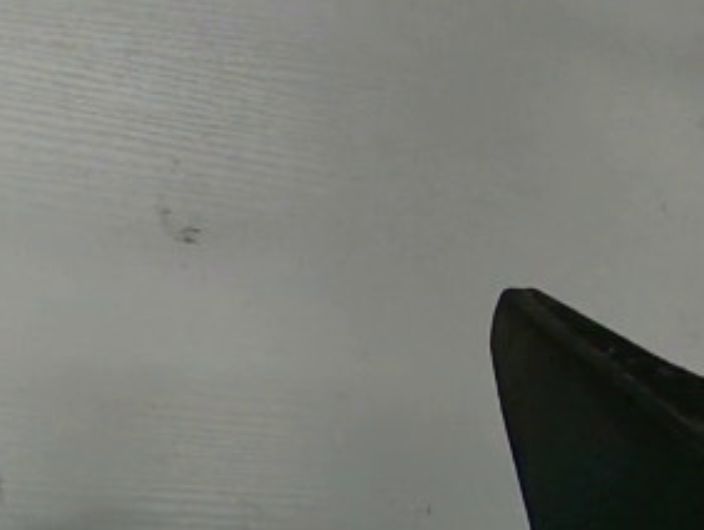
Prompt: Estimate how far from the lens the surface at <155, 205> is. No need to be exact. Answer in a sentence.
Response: I'd estimate 36 centimetres.

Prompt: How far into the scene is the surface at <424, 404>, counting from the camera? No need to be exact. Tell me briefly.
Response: Roughly 39 centimetres.

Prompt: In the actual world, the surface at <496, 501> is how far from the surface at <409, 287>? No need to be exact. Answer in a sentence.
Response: The distance is about 9 centimetres.

